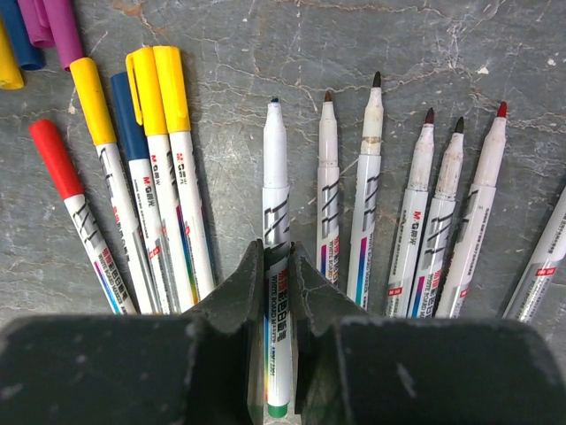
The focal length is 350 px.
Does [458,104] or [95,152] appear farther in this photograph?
[95,152]

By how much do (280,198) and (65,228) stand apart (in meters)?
0.138

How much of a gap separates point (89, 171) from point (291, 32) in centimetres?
12.7

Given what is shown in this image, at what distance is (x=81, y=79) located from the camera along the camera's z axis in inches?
6.57

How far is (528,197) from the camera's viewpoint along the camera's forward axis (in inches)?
6.00

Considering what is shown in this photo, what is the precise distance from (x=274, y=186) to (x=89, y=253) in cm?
11.6

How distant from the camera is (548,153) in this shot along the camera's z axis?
0.486 ft

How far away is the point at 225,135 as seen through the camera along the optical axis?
0.170 metres

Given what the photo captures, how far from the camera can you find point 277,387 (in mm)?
144

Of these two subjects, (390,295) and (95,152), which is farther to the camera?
(95,152)

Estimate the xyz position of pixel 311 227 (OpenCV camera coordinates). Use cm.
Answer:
(1.4, 0.7, 17.1)

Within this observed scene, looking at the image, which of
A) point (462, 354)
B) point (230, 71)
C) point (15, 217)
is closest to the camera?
point (462, 354)

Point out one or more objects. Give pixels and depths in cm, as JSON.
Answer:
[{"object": "uncapped pen", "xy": [276, 168], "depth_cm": 12.9}, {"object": "red cap", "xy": [55, 155], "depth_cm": 17.7}]

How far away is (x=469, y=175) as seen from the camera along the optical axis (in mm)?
155

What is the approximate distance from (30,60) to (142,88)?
6.4 centimetres

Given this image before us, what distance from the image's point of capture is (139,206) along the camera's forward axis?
173 mm

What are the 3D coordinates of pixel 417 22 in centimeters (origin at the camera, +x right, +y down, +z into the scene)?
(5.9, -8.3, 14.9)

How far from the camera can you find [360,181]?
0.509 feet
